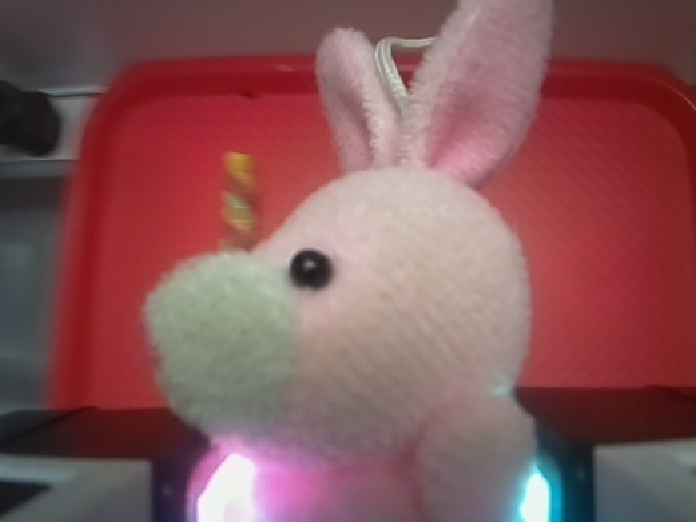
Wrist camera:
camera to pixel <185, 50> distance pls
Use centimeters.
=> About 27.2 cm
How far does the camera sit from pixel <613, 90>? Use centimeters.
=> About 26.3 cm
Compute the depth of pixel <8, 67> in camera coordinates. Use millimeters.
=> About 284 mm
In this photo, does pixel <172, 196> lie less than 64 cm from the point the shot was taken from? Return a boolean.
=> True
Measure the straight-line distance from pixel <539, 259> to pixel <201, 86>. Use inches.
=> About 9.4 in
